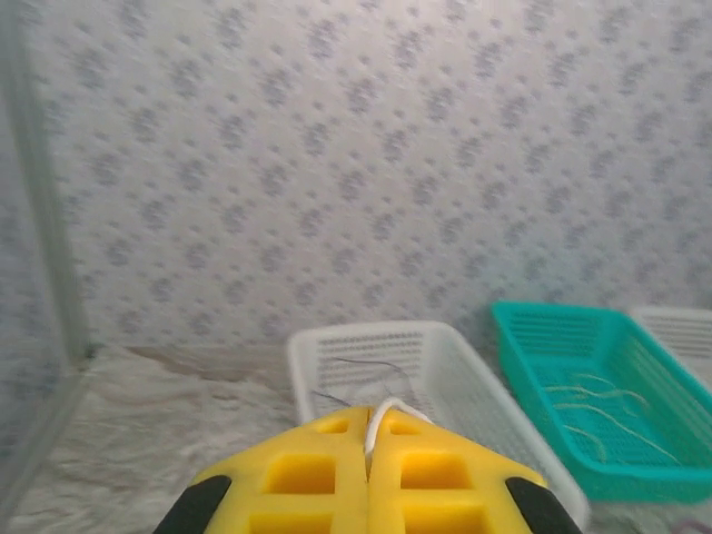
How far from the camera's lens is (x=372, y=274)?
0.742 meters

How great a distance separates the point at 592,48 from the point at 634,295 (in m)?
0.478

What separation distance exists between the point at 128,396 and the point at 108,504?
170mm

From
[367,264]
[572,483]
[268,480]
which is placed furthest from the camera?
[367,264]

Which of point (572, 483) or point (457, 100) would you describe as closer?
point (572, 483)

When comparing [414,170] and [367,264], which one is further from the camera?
[367,264]

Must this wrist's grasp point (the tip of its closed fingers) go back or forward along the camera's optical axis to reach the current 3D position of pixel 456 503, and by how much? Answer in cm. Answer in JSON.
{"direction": "back", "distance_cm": 3.5}

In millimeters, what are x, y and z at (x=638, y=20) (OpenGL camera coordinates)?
(391, 350, -611)

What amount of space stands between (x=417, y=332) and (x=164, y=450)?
38.8 centimetres

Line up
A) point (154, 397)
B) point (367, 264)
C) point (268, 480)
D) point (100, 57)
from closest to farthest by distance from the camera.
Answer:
point (268, 480)
point (100, 57)
point (154, 397)
point (367, 264)

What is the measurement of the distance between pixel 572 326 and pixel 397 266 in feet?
1.128

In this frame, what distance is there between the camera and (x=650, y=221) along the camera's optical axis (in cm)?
77.1

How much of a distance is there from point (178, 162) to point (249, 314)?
0.271m

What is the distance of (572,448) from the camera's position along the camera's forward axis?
0.494m

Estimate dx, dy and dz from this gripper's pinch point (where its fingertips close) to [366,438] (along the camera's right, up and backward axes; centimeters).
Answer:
(0.0, 0.6, 1.8)

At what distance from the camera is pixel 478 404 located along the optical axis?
1.941ft

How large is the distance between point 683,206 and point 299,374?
0.725 metres

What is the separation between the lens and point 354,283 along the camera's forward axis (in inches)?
29.34

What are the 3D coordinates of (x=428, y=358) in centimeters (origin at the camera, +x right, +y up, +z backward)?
(10.7, -14.5, -69.5)

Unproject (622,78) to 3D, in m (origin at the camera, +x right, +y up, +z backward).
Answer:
(0.390, 0.283, -0.646)

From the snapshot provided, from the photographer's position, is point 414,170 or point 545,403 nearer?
point 545,403

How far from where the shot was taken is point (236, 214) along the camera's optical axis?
2.170 ft

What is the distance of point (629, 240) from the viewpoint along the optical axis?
0.784 meters

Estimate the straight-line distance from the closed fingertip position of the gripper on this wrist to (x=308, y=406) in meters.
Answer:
0.440

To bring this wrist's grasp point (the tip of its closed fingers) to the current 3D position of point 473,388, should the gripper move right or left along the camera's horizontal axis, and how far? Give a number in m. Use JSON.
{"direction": "right", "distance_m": 0.155}

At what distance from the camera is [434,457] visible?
2.79 inches

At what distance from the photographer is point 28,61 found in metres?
0.534
